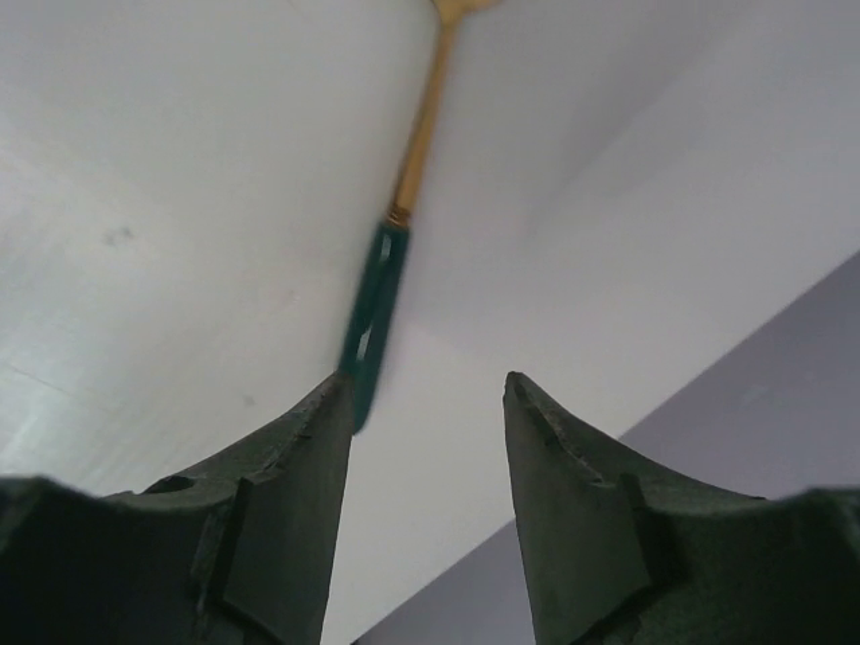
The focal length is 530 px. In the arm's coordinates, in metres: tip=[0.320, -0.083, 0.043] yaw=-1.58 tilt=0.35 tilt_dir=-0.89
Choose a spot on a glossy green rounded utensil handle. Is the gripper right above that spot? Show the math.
Glossy green rounded utensil handle: at (366, 341)
Going straight down, the gripper lands at: (399, 309)
Error right in the picture ≈ -0.012 m
Error up in the picture ≈ -0.010 m
Picture right, in the arm's axes = (cos(yaw), sin(yaw)) = (cos(-1.58), sin(-1.58)) = (-0.009, -1.000)
Picture up, in the arm's axes = (-sin(yaw), cos(yaw)) = (1.000, -0.009)
Move = error right × picture right + error up × picture up = -0.012 × (-0.009, -1.000) + (-0.010) × (1.000, -0.009) = (-0.010, 0.012) m
Target = tip + move = (0.320, -0.083) + (-0.010, 0.012) = (0.310, -0.071) m
Distance to move = √((-0.010)² + 0.012²) = 0.016 m
Lined up (within 0.02 m)? 0.016 < 0.02, so yes
